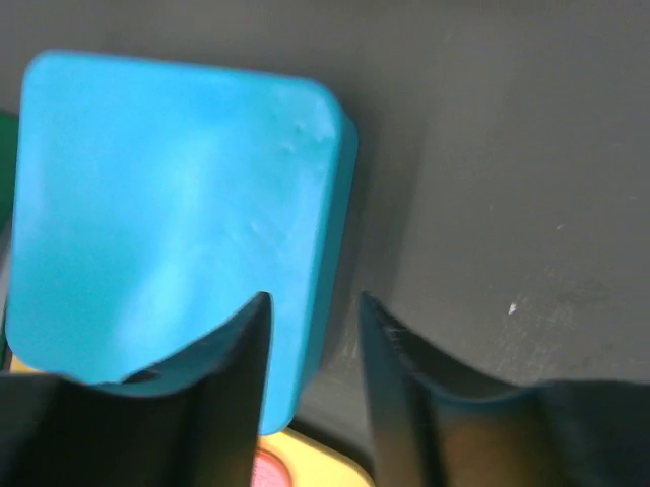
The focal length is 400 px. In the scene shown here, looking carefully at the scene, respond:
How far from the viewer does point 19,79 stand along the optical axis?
30.8 centimetres

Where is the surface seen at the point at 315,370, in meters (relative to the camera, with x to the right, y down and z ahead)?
(-0.006, 0.077, 0.247)

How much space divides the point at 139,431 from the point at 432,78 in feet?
0.759

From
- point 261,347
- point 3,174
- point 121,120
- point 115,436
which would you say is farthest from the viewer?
point 3,174

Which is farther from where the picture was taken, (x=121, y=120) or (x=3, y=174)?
(x=3, y=174)

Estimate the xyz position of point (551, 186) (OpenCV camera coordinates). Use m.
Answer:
(0.124, -0.033, 0.215)

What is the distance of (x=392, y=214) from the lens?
24.0 centimetres

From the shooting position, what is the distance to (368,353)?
11.9cm

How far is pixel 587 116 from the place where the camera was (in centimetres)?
20.8

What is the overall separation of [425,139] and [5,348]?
381 mm

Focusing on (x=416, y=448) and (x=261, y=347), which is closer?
(x=416, y=448)

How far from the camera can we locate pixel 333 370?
259mm

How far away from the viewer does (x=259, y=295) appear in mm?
139

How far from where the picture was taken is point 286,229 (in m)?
0.192

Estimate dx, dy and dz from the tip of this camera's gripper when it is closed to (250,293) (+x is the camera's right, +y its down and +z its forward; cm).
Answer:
(-3.4, 0.3, 5.1)

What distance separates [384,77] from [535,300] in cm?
15.5

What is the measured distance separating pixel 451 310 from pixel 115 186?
202 millimetres

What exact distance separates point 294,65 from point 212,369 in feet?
0.718

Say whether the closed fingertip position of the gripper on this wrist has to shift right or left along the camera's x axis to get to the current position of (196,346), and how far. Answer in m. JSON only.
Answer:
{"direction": "left", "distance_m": 0.026}

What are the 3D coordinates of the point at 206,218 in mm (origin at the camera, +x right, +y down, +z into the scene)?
(-60, -14, 200)

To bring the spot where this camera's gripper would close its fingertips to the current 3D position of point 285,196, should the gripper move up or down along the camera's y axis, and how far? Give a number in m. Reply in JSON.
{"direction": "up", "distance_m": 0.044}

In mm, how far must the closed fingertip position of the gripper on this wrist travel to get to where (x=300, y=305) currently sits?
49

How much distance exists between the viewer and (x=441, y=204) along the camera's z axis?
23.2 centimetres

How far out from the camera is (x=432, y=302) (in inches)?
9.39

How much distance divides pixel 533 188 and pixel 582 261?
0.048 meters

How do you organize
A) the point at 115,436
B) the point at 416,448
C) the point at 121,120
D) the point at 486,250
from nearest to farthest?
the point at 115,436, the point at 416,448, the point at 121,120, the point at 486,250

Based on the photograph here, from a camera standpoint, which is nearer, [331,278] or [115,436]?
[115,436]
